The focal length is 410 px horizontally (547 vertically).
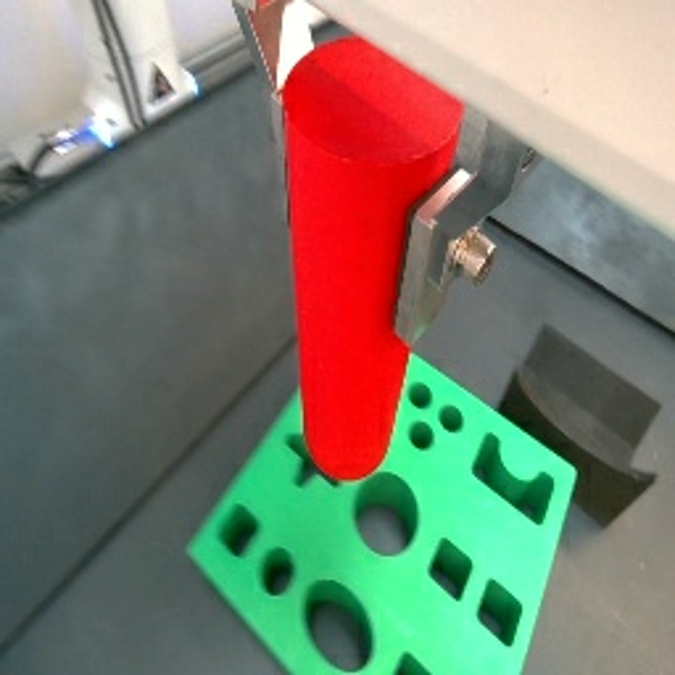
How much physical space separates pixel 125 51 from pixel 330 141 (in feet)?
1.672

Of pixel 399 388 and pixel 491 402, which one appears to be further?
pixel 491 402

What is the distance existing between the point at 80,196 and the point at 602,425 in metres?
0.523

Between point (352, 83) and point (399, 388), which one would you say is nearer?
point (352, 83)

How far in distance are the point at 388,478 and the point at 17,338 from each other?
1.035ft

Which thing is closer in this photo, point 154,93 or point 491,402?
point 491,402

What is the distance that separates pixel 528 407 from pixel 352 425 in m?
0.258

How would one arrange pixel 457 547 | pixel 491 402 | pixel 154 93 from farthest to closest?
pixel 154 93 > pixel 491 402 > pixel 457 547

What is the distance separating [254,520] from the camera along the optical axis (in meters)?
0.341

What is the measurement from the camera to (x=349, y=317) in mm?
134

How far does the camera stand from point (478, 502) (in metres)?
0.334

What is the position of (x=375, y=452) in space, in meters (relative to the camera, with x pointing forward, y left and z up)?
(0.200, -0.022, -0.041)

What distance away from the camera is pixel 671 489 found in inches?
15.40

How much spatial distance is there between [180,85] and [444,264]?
22.14 inches

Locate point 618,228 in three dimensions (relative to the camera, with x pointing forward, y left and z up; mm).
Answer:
(500, -353, 103)

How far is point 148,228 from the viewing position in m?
0.387

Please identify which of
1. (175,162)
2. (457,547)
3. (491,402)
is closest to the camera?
(457,547)

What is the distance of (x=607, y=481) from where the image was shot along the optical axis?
0.346m

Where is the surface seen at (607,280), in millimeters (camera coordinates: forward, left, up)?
(503, -342, 55)

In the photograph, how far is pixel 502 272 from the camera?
0.534 meters

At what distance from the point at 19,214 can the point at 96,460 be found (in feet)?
0.539

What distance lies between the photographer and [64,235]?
34.8cm

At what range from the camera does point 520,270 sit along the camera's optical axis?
21.09 inches
